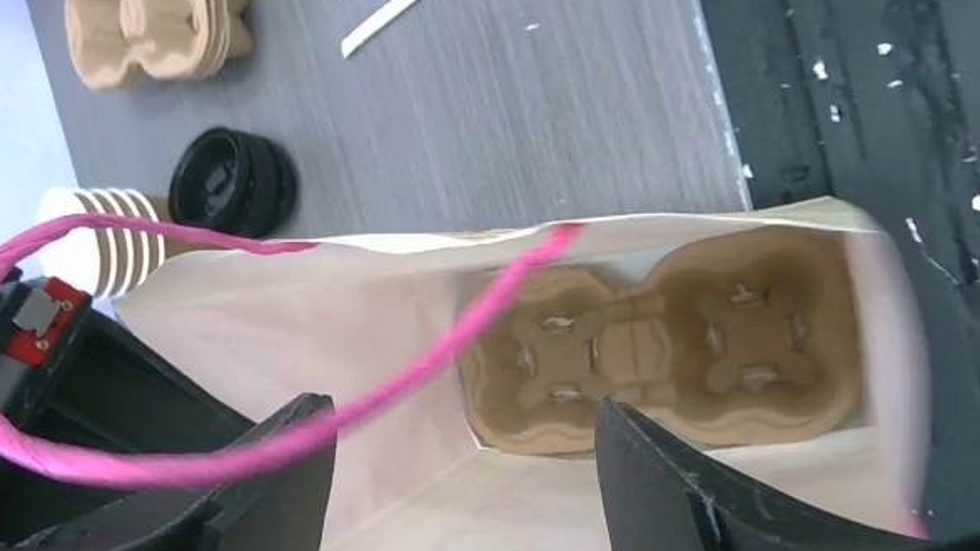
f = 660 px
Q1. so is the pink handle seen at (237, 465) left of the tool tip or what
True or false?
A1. true

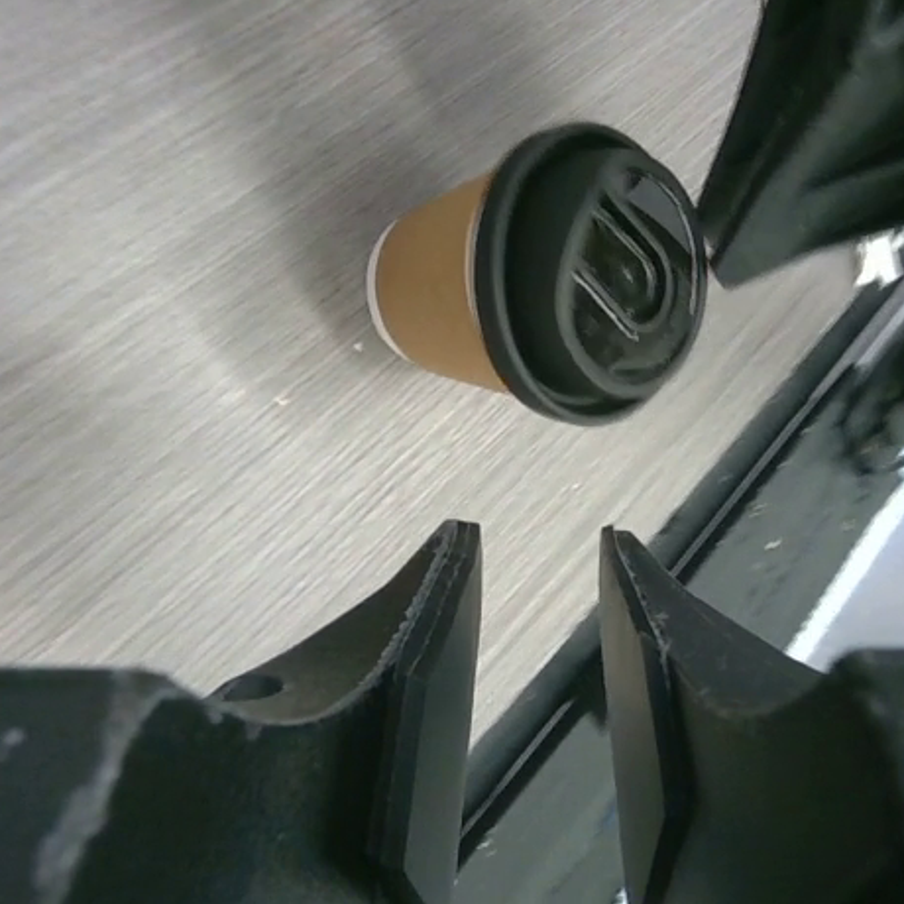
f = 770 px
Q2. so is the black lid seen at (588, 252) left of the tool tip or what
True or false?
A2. false

